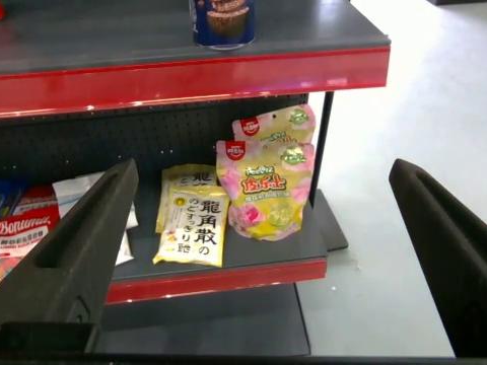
Prompt: What distance separates the bottom shelf at pixel (217, 273) from the camera? Measure in inches.
Response: 25.0

Prompt: closer to camera: the spot at (153, 139) or the spot at (193, 272)?
Response: spot at (193, 272)

Prompt: how far away is the yellow bag at pixel (193, 212) from the camera in this shot
Measure in inches.
Response: 27.4

Prompt: depth check: the spot at (370, 106) vs the spot at (230, 115), which is farther
Response: spot at (370, 106)

